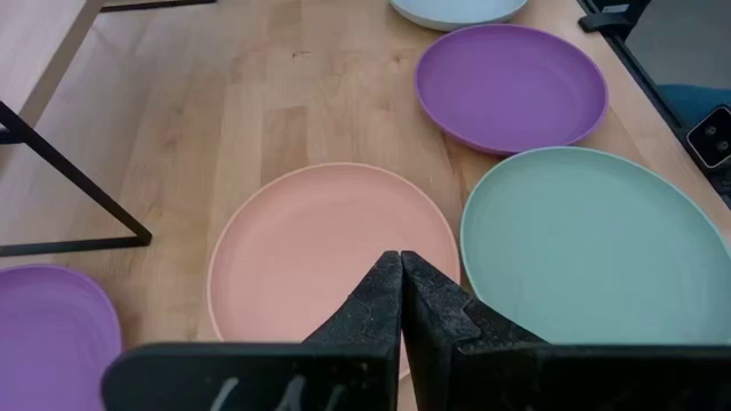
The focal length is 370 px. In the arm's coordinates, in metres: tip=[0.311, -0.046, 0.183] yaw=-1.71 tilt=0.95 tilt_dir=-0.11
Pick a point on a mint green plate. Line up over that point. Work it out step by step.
Mint green plate: pixel (597, 262)
Where the gripper would land: (394, 385)
Error right in the picture ≈ 0.171 m
Error up in the picture ≈ 0.091 m
Picture right, in the arm's axes = (cos(yaw), sin(yaw)) = (cos(-1.71), sin(-1.71)) = (-0.139, -0.990)
Picture up, in the arm's axes = (-sin(yaw), cos(yaw)) = (0.990, -0.139)
Move = error right × picture right + error up × picture up = 0.171 × (-0.139, -0.990) + 0.091 × (0.990, -0.139) = (0.066, -0.182) m
Goal = tip + move = (0.311, -0.046) + (0.066, -0.182) = (0.377, -0.228) m
Length of the move = √(0.066² + (-0.182)²) = 0.194 m
Already lined up (within 0.02 m)? 0.194 ≥ 0.02, so no
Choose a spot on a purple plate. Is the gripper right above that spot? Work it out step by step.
Purple plate: pixel (511, 86)
Where the gripper would land: (394, 385)
Error right in the picture ≈ 0.142 m
Error up in the picture ≈ 0.302 m
Picture right, in the arm's axes = (cos(yaw), sin(yaw)) = (cos(-1.71), sin(-1.71)) = (-0.139, -0.990)
Picture up, in the arm's axes = (-sin(yaw), cos(yaw)) = (0.990, -0.139)
Move = error right × picture right + error up × picture up = 0.142 × (-0.139, -0.990) + 0.302 × (0.990, -0.139) = (0.279, -0.183) m
Goal = tip + move = (0.311, -0.046) + (0.279, -0.183) = (0.590, -0.229) m
Length of the move = √(0.279² + (-0.183)²) = 0.334 m
Lined up (within 0.02 m)? 0.334 ≥ 0.02, so no
